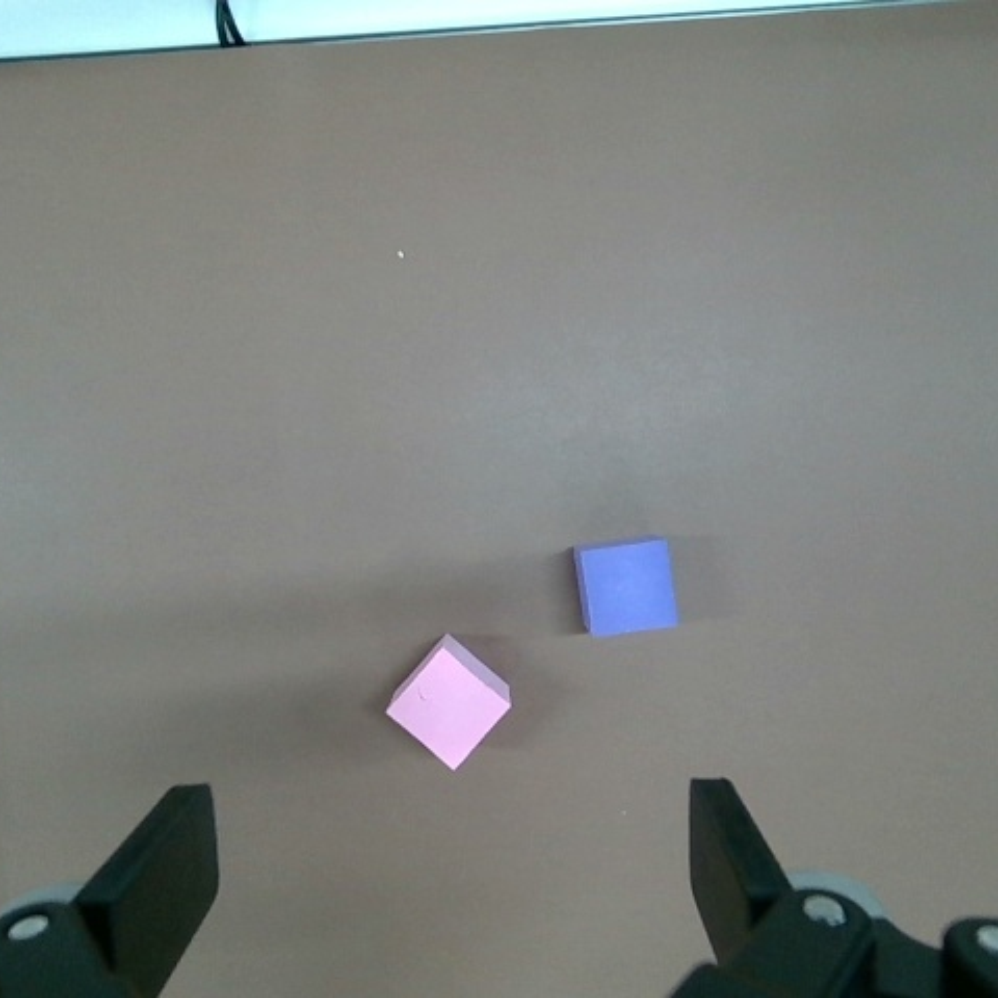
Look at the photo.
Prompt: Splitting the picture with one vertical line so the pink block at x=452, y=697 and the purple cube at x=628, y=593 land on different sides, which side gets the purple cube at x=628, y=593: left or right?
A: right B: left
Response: A

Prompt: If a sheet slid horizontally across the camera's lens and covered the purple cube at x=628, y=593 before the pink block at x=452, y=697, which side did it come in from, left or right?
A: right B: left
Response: A

